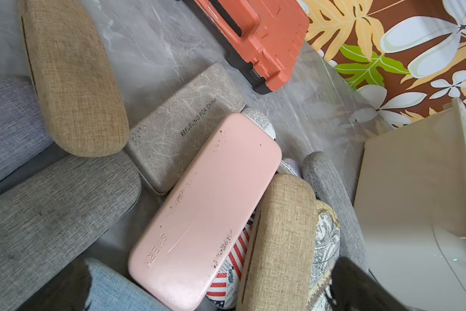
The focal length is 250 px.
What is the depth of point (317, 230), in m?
0.277
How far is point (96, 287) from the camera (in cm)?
16.8
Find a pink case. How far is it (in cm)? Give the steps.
Position in the image: (185, 243)
Edges: (172, 189), (239, 233)
Span in pixels = √((239 − 172)² + (233 − 189)²) = 80 px
Physical span ≈ 7.0 cm
Distance = focal length × physical span / span in pixels = 250 × 7.0 / 80 = 21.9 cm
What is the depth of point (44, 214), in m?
0.163
